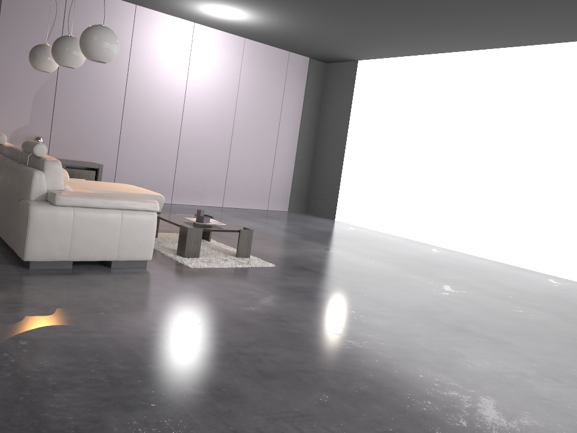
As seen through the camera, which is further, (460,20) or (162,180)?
(162,180)

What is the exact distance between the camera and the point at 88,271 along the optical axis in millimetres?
3784

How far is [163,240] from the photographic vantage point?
5.34 m

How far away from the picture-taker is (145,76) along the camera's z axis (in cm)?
814

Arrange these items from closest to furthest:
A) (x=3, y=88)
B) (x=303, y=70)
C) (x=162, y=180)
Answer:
(x=3, y=88) → (x=162, y=180) → (x=303, y=70)

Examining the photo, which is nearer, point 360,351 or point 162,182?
point 360,351

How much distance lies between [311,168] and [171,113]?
3.23m

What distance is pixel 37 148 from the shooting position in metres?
3.84

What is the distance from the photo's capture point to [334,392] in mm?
2371

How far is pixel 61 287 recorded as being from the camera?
10.9 feet

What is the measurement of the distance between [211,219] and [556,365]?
3265 mm

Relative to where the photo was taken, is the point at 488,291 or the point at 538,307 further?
the point at 488,291

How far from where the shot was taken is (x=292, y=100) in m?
9.96

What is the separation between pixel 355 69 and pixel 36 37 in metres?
5.40

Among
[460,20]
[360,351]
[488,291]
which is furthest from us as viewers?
[460,20]

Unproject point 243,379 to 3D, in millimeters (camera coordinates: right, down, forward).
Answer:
(-200, 715, 2366)

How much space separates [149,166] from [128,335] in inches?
240

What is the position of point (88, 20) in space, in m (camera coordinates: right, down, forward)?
(-2.89, -2.82, 7.47)

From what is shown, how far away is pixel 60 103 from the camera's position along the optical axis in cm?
745

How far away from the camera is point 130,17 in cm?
784

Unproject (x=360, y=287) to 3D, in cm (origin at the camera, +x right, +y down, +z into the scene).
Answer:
(61, 60, 453)

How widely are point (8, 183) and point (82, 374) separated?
2.46 meters

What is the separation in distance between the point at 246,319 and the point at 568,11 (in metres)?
4.98
